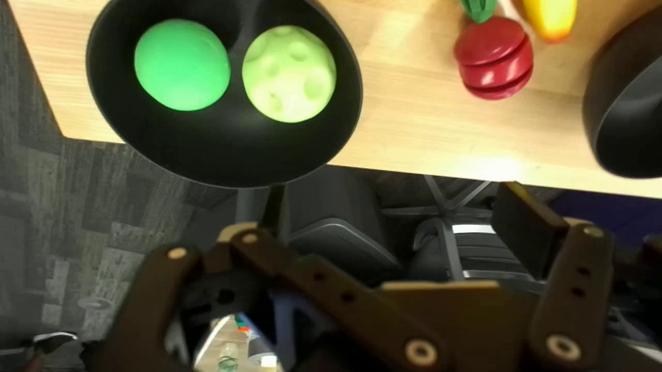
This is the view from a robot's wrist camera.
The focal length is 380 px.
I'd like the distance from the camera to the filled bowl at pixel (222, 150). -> I'd estimate 317 mm.
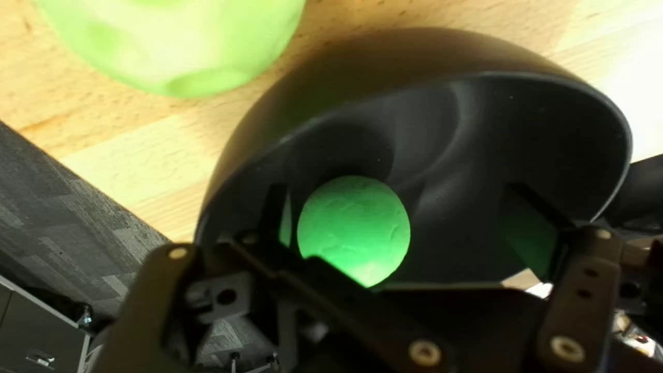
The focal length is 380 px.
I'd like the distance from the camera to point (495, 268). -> I'd estimate 202 mm.
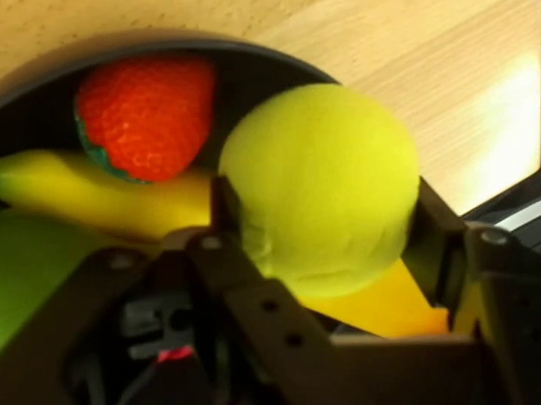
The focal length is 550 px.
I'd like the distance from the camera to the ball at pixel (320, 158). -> I'd estimate 148 mm.
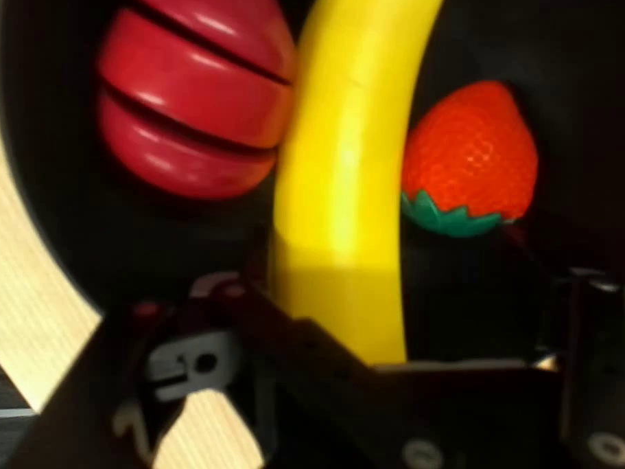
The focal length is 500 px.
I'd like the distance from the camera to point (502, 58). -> I'd estimate 171 mm.
